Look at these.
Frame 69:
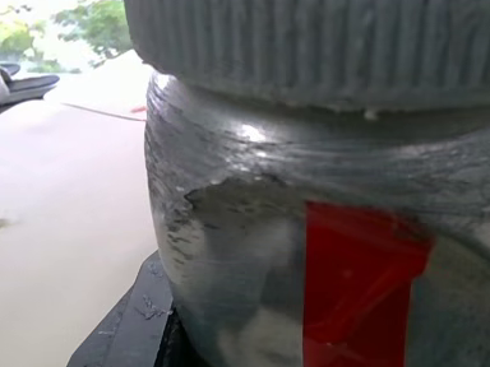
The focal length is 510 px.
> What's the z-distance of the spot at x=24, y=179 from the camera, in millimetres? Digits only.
359
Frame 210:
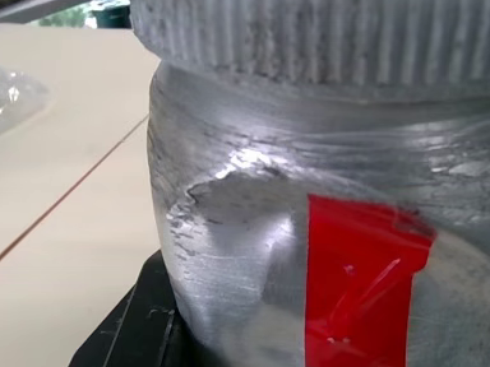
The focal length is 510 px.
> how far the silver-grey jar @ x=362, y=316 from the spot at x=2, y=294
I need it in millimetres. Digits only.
235
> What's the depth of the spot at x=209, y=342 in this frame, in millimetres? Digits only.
64
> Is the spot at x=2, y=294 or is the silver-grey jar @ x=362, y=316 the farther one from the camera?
spot at x=2, y=294
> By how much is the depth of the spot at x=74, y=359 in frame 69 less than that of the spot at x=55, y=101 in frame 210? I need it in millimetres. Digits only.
386
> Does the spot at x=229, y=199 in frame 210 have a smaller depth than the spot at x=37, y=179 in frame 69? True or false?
True
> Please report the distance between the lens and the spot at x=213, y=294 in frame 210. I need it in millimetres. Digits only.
60
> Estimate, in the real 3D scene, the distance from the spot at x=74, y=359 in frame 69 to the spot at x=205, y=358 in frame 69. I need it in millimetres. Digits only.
17
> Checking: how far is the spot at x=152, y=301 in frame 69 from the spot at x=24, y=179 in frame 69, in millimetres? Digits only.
322
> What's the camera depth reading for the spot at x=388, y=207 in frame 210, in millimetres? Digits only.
52
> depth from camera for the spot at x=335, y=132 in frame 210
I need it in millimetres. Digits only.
52
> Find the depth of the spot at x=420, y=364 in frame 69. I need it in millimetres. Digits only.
56
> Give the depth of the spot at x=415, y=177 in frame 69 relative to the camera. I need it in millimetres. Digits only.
52
